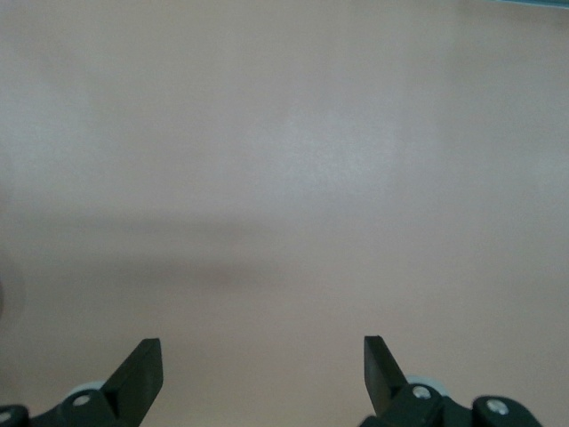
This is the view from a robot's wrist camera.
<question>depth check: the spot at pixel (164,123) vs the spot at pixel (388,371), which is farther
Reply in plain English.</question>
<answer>Between the spot at pixel (164,123) and the spot at pixel (388,371), the object deeper in the scene is the spot at pixel (164,123).</answer>
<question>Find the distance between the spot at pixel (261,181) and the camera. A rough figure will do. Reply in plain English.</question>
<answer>In camera coordinates, the spot at pixel (261,181) has a depth of 61 centimeters.</answer>
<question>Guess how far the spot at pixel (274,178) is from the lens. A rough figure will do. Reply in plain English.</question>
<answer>The spot at pixel (274,178) sits 61 centimeters from the camera.</answer>
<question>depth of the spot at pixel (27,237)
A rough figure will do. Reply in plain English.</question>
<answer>The z-distance from the camera to the spot at pixel (27,237) is 60 centimeters.</answer>
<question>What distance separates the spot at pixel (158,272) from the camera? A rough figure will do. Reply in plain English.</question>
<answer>The spot at pixel (158,272) is at a depth of 62 centimeters.</answer>
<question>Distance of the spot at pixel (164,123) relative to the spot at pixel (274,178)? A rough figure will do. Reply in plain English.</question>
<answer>Taking depth into account, the spot at pixel (274,178) and the spot at pixel (164,123) are 21 centimeters apart.</answer>
